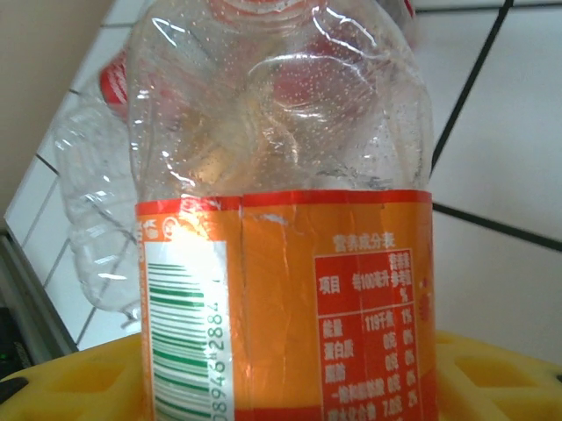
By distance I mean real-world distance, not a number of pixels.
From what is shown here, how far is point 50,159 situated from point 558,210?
509 mm

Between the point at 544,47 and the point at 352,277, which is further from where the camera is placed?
the point at 544,47

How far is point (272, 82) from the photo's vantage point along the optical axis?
7.1 centimetres

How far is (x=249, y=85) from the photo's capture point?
71 millimetres

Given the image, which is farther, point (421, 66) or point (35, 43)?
point (35, 43)

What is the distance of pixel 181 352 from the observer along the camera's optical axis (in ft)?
0.16

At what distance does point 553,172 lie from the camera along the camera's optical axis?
12.9 cm

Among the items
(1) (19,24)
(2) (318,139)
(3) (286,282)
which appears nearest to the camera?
(3) (286,282)

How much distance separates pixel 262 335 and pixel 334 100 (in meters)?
0.05

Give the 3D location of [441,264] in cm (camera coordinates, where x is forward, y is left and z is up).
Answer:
(14.3, -6.6, -2.1)

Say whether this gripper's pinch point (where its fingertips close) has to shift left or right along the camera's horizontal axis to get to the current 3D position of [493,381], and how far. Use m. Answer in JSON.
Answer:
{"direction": "right", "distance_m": 0.041}

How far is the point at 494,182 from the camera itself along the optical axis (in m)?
0.14

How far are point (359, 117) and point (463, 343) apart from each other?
54 millimetres

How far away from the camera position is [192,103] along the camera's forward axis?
66 millimetres

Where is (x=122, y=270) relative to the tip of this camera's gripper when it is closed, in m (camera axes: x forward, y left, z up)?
(0.108, 0.094, 0.001)

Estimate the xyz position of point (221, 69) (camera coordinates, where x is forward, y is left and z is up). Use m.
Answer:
(0.071, 0.012, 0.030)

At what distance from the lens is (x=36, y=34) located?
49.0 cm

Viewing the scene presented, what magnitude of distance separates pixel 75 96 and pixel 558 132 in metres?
0.52

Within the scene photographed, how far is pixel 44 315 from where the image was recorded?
0.33m

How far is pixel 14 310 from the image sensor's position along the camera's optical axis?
1.204 feet

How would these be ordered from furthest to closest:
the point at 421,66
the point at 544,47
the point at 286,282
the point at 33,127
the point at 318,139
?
1. the point at 33,127
2. the point at 421,66
3. the point at 544,47
4. the point at 318,139
5. the point at 286,282

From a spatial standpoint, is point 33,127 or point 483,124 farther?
point 33,127

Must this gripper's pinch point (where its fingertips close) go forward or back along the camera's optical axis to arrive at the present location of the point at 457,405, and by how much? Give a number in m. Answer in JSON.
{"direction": "back", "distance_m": 0.035}

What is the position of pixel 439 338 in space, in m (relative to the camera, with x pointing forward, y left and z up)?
(0.076, -0.035, -0.027)

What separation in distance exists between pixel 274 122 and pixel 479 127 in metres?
0.12

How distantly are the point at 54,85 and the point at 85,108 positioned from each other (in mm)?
374

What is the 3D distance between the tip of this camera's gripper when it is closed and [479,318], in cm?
8.1
